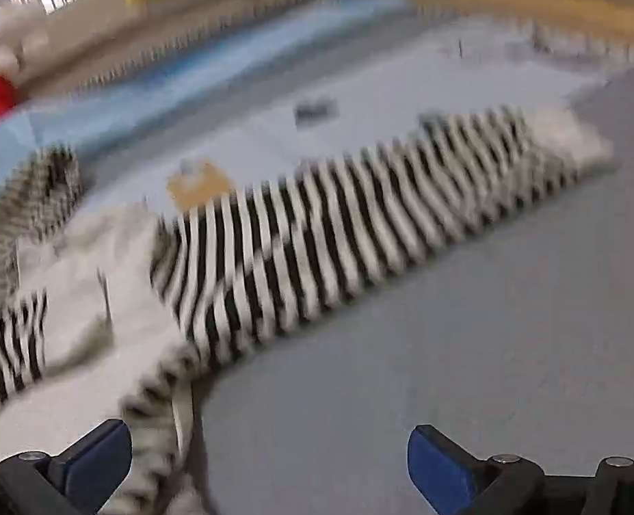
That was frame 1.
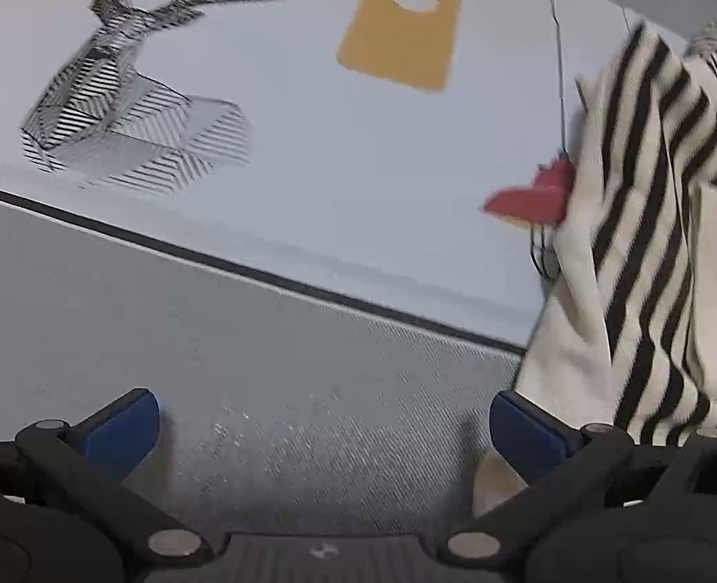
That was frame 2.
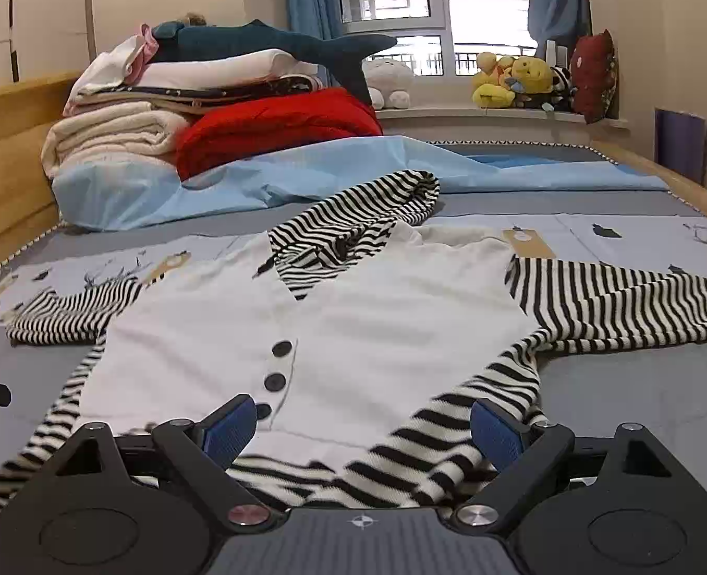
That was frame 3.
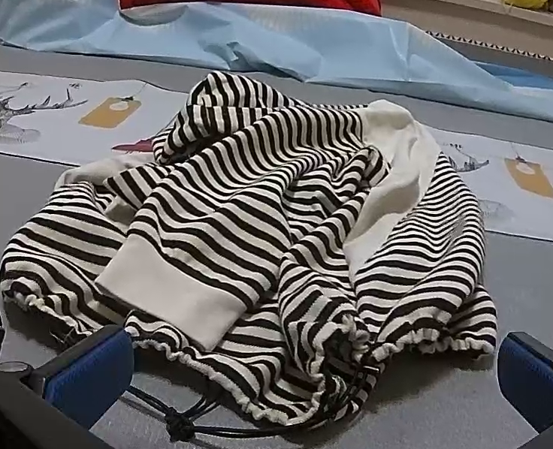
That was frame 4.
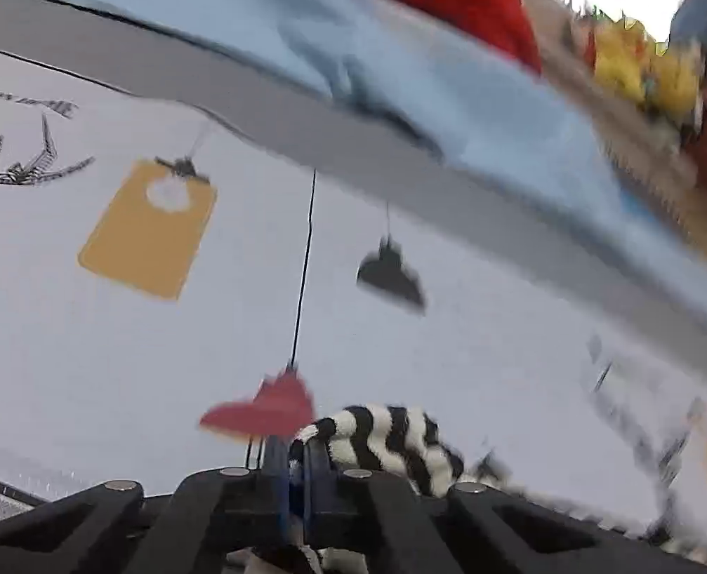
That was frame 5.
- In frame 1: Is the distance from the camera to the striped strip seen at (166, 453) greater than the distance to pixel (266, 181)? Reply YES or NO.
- NO
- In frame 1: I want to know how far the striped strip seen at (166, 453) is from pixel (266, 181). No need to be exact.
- 32 cm
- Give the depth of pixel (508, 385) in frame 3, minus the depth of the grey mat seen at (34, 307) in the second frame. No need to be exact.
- 8 cm
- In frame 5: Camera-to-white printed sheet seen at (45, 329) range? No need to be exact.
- 23 cm
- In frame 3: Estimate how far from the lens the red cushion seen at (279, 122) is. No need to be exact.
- 96 cm
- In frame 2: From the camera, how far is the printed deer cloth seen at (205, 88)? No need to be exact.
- 25 cm
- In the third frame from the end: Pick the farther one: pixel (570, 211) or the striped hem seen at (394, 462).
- Pixel (570, 211)
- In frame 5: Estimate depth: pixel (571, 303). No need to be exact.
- 53 cm
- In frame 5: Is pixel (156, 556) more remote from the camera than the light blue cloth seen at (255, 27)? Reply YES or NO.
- NO
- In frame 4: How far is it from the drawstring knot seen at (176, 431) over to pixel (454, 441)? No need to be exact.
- 19 cm
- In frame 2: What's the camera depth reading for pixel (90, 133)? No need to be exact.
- 23 cm
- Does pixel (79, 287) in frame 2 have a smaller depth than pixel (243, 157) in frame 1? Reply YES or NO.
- YES
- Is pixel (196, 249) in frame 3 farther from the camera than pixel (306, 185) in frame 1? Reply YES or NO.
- YES
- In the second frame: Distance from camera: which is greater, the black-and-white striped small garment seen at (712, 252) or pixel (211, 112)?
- Pixel (211, 112)
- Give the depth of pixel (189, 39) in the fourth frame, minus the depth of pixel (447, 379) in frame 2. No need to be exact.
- 103 cm
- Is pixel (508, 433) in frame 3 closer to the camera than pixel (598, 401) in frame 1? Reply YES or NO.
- YES
